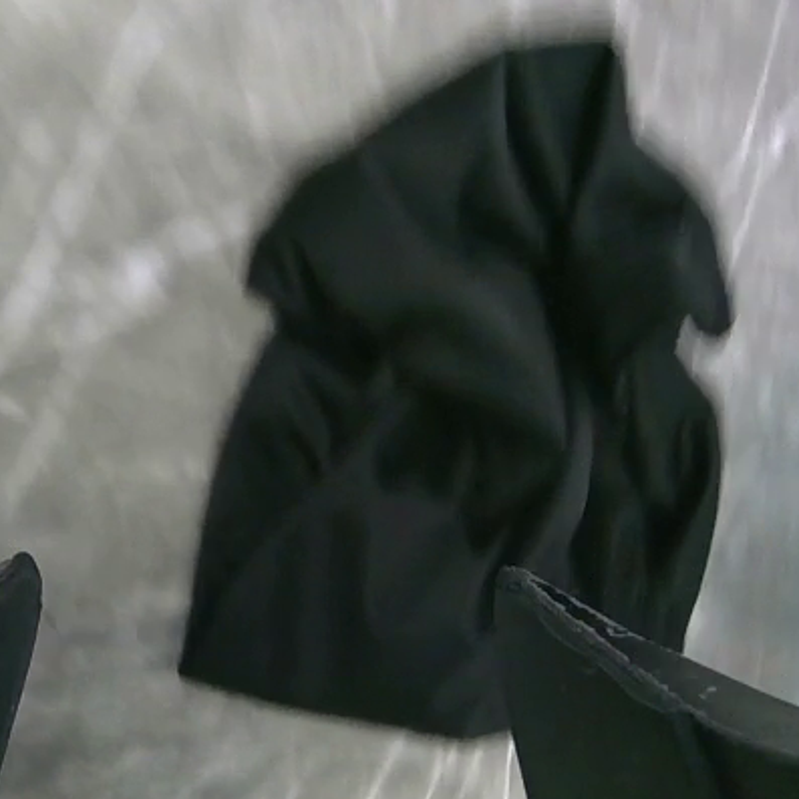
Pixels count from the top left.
<question>Fingertips to the black cloth near <469, 401>, what's the distance? A rough figure will do.</question>
<answer>125 millimetres</answer>
